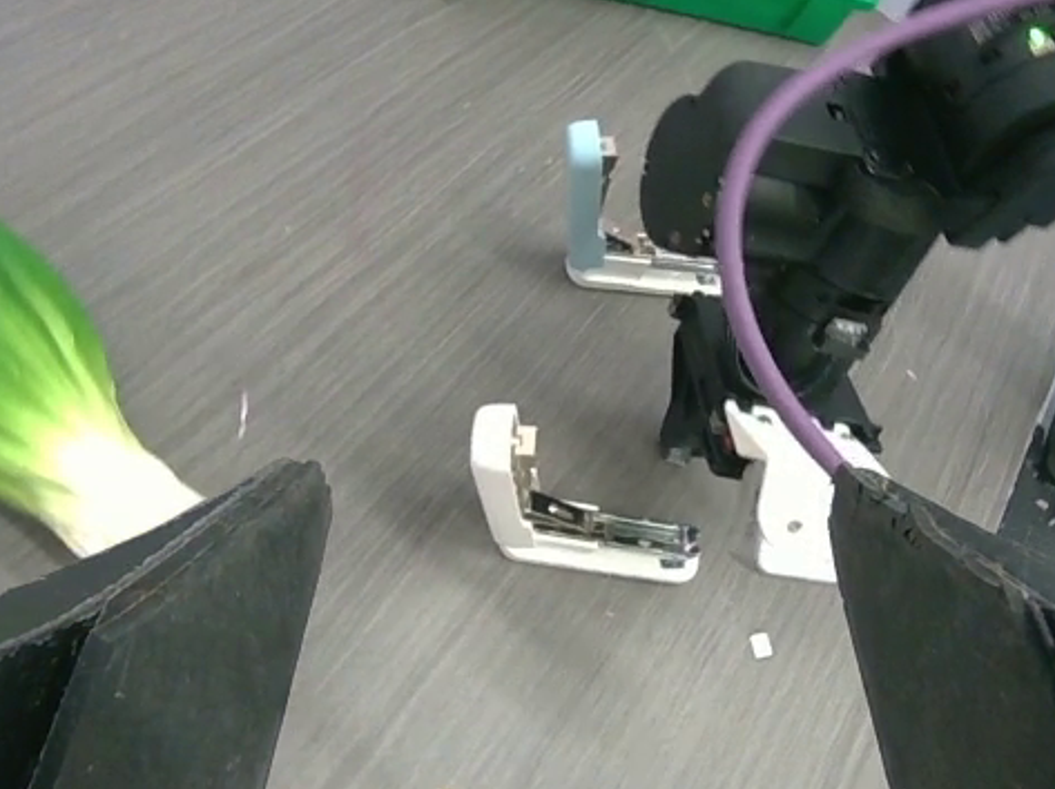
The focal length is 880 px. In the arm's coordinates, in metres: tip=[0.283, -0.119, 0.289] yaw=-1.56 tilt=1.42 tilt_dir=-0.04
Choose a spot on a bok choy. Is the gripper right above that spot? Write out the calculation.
Bok choy: pixel (1, 408)
Going straight down, the gripper lands at: (375, 730)
Gap right in the image ≈ -0.157 m
Gap up in the image ≈ 0.096 m
Image right, in the arm's axes = (cos(yaw), sin(yaw)) = (cos(-1.56), sin(-1.56)) = (0.011, -1.000)
Image up, in the arm's axes = (-sin(yaw), cos(yaw)) = (1.000, 0.011)
Move = gap right * image right + gap up * image up = -0.157 * (0.011, -1.000) + 0.096 * (1.000, 0.011) = (0.094, 0.158) m
Goal = tip + move = (0.283, -0.119) + (0.094, 0.158) = (0.377, 0.039) m
Length of the move = sqrt(0.094^2 + 0.158^2) = 0.184 m
Lined up (within 0.02 m)? 0.184 >= 0.02, so no
